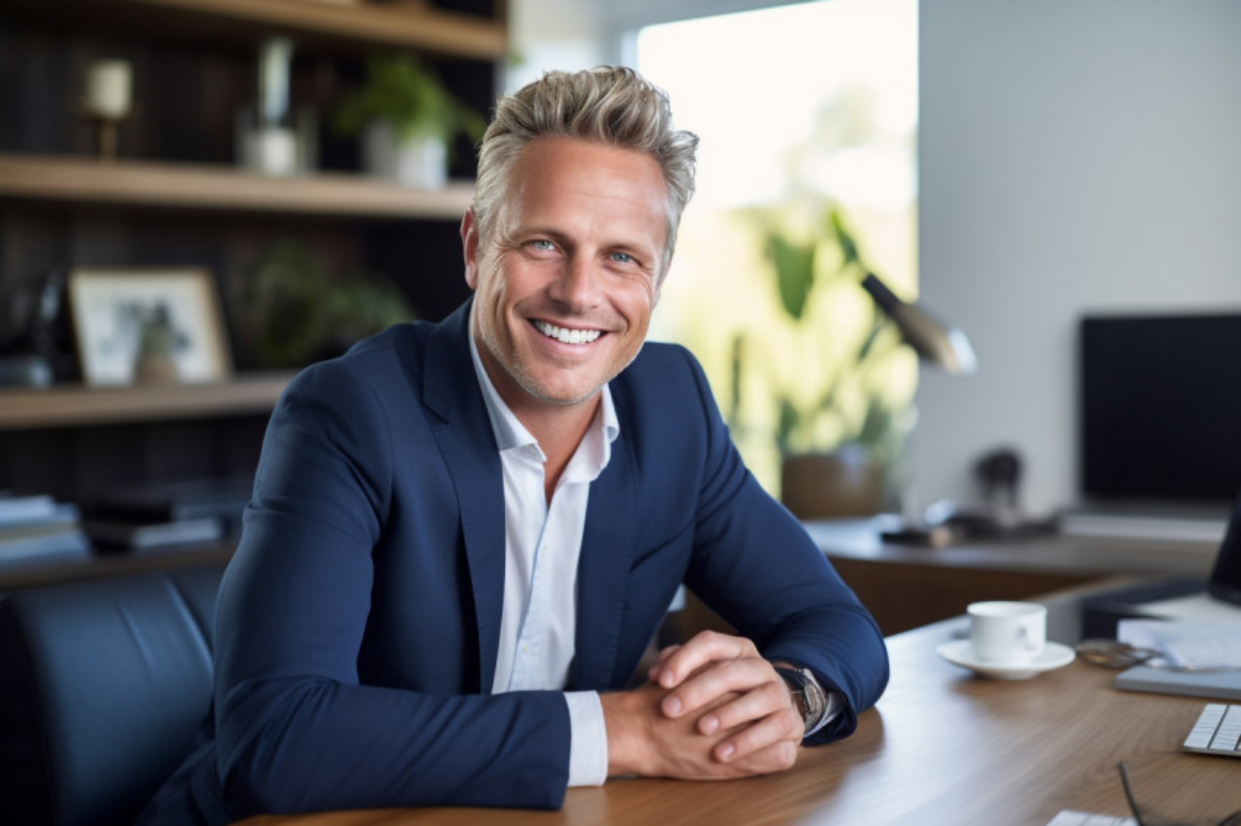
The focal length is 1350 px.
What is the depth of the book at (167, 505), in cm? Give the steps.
Endpoints: (89, 498), (242, 513)
Physical span ≈ 36.1 cm
Span in the image = sqrt((242 - 89)^2 + (513 - 498)^2) = 154 px
Depth = focal length * physical span / span in the image = 1350 * 36.1 / 154 = 316.5 cm
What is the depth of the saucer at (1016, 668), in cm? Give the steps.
Endpoints: (936, 651), (1076, 656)
Physical span ≈ 15.9 cm
Span in the image = sqrt((1076 - 936)^2 + (656 - 651)^2) = 140 px
Depth = focal length * physical span / span in the image = 1350 * 15.9 / 140 = 153.3 cm
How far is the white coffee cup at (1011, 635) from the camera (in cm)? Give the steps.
Endpoints: (970, 632), (1045, 632)
Physical span ≈ 8.6 cm
Span in the image = 1045 - 970 = 75 px
Depth = focal length * physical span / span in the image = 1350 * 8.6 / 75 = 154.8 cm
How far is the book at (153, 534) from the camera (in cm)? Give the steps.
Endpoints: (88, 535), (222, 533)
Physical span ≈ 30.8 cm
Span in the image = sqrt((222 - 88)^2 + (535 - 533)^2) = 134 px
Depth = focal length * physical span / span in the image = 1350 * 30.8 / 134 = 310.3 cm
